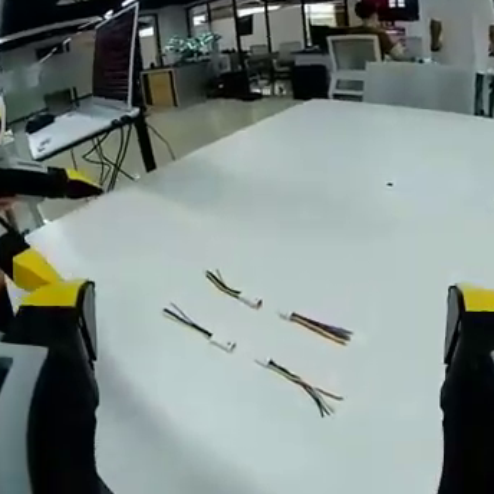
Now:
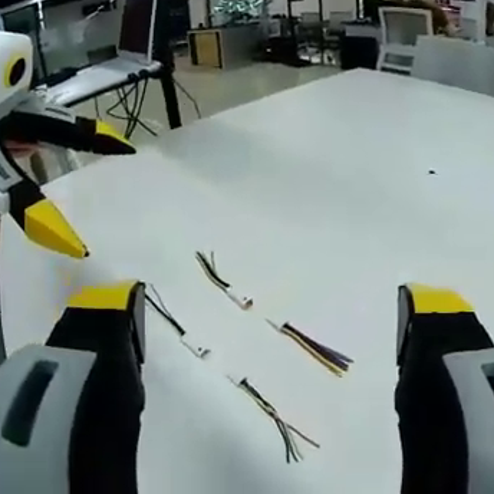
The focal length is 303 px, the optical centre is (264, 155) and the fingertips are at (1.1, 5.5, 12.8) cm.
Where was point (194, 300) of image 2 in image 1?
[214, 309]
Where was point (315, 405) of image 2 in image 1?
[333, 370]
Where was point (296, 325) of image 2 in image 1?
[300, 313]
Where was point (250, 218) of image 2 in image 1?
[243, 238]
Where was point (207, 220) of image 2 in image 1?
[204, 243]
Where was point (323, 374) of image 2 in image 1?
[331, 346]
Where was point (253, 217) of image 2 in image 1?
[245, 237]
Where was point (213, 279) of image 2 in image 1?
[224, 290]
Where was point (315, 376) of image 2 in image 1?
[326, 349]
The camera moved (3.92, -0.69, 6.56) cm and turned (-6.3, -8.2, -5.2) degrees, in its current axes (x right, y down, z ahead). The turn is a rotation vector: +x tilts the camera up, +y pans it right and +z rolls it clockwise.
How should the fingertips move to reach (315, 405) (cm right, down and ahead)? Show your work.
Same point in image 1: (333, 370)
Lens distortion: too large to triangulate
Depth by eye ~ 16.0 cm
Right of the camera ~ 3.6 cm
Down from the camera ~ 17.9 cm
From the fingertips = (right, down, depth) - fingertips = (3.6, 17.9, 16.0) - (1.1, 5.5, 12.8) = (2.5, 12.4, 3.2) cm
Would the fingertips close on that exact spot? no
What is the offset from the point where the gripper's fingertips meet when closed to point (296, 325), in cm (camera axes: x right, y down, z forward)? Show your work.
Same point in image 1: (300, 313)
Lens distortion: large, but it mostly cancels out here
Without the rotation = (300, 313) rotated by (6.3, 8.2, 5.2) degrees = (329, 280)
Disparity in y = 280 - 325 = -45 px
Pixels from centre = 280 - 155 = 125 px
Depth = (focal length * move down - pixels from centre * move ahead) / disparity = (303 * (-0.69) - 125 * 6.56) / (-45) = (-209.07 - 820) / (-45) = -1029.07 / (-45) = 22.9 cm
Right of the camera ~ 2.7 cm
Down from the camera ~ 14.5 cm
From the fingertips = (right, down, depth) - fingertips = (2.7, 14.5, 22.9) - (1.1, 5.5, 12.8) = (1.6, 9.0, 10.1) cm
Would the fingertips close on that exact spot? no
